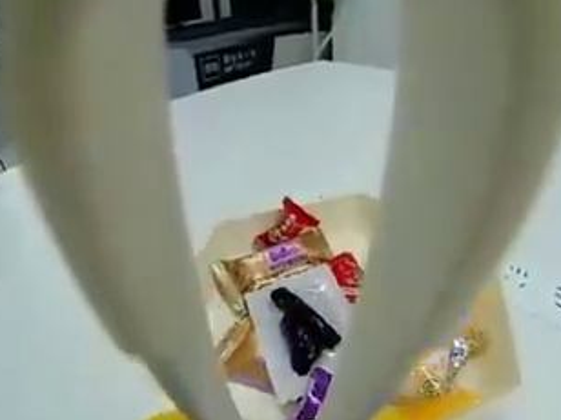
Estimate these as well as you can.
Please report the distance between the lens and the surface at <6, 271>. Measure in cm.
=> 29.4 cm
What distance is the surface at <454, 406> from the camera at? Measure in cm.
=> 15.0 cm
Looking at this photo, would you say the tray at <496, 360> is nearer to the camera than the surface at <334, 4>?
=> yes
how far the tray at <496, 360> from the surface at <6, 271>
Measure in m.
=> 0.395 m
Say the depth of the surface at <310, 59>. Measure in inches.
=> 98.0 in
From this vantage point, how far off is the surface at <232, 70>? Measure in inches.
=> 85.4 in
